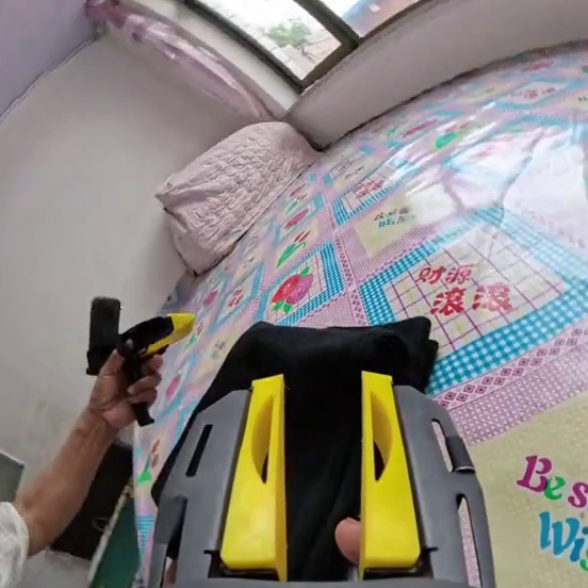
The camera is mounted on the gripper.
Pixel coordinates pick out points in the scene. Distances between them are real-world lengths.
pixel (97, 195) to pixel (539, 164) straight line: 233.2cm
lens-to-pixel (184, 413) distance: 71.8cm
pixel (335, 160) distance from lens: 151.6cm
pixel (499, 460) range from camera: 17.0cm
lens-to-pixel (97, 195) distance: 187.0cm
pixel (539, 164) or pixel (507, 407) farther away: Pixel (539, 164)
